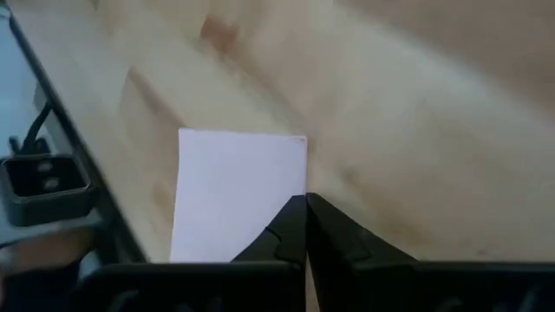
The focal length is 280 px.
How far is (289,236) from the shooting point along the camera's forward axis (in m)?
0.070

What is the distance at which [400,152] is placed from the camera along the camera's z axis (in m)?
0.086

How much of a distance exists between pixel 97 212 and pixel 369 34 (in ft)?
0.717

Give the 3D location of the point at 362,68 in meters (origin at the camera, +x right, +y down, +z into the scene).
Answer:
(0.026, -0.029, 0.091)

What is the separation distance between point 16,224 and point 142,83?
13.5 cm

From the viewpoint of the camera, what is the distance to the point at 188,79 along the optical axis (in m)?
0.141

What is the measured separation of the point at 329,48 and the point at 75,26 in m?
0.221

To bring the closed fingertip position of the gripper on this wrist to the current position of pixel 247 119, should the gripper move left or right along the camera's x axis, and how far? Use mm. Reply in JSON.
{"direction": "left", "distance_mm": 26}

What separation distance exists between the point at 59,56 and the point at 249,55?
0.704ft

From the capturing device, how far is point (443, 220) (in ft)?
0.262

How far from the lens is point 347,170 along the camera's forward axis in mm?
95

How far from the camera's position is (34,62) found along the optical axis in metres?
0.271

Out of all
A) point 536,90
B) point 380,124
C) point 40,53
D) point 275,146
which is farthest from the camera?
point 40,53

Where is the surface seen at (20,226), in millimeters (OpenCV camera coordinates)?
(-179, 48, 190)

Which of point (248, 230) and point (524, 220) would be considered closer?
point (524, 220)

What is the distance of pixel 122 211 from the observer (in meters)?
0.186

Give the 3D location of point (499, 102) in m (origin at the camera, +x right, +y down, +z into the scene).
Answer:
(0.055, -0.014, 0.072)

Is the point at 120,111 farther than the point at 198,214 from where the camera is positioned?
Yes

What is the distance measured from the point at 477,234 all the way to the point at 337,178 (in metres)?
0.042

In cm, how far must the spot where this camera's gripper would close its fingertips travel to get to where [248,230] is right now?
3.1

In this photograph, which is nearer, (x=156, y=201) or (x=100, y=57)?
(x=156, y=201)

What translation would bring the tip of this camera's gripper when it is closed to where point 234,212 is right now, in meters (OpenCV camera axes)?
(-0.032, 0.006, 0.015)

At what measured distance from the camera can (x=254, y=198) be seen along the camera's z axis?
119 millimetres

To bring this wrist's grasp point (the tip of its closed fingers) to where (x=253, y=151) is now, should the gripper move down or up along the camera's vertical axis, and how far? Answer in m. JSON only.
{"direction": "up", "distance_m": 0.021}

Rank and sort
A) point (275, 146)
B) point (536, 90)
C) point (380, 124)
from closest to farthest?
1. point (536, 90)
2. point (380, 124)
3. point (275, 146)

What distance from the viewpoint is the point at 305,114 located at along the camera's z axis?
104mm

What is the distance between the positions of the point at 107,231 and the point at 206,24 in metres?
0.161
